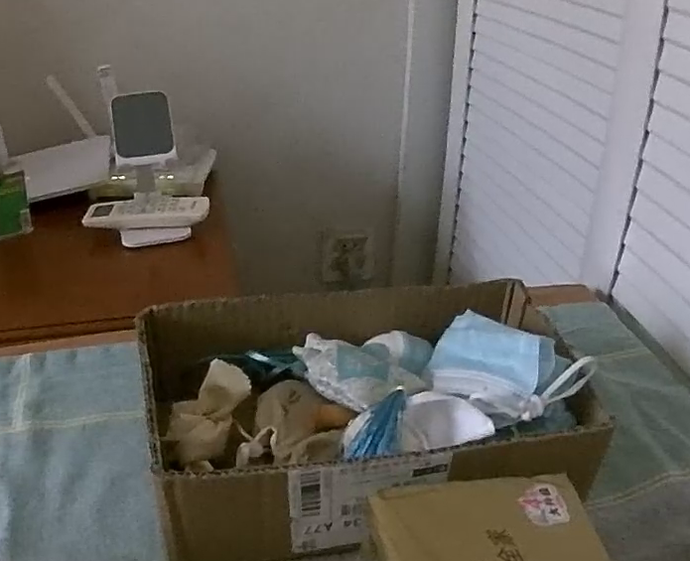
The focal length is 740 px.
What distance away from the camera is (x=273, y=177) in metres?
1.029

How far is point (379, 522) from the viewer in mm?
285

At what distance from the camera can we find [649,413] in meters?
0.440

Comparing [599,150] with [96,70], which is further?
[96,70]

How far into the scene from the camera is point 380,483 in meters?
0.316

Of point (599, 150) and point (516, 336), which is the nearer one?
point (516, 336)

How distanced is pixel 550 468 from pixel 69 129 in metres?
0.791

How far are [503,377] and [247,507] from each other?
13.6 cm

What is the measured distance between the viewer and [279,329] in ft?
1.376

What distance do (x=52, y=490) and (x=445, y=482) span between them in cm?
21.0

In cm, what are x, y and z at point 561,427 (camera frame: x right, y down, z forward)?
(10.9, 7.0, 35.5)

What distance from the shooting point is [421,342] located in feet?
1.359

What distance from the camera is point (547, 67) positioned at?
741 mm

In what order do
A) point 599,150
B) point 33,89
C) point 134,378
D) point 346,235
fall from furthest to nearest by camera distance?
point 346,235, point 33,89, point 599,150, point 134,378

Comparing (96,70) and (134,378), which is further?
(96,70)

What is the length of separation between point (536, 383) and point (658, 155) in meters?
0.281

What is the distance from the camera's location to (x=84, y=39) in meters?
0.869

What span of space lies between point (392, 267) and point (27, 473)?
818mm

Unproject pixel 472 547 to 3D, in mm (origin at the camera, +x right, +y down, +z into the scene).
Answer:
(51, 102, 271)

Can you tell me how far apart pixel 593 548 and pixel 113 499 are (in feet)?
0.791

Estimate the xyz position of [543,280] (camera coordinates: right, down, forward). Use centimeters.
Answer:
(21.7, -0.4, 79.1)

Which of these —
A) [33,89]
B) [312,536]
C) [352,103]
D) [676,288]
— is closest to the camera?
[312,536]

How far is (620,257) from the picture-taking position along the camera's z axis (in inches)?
23.07
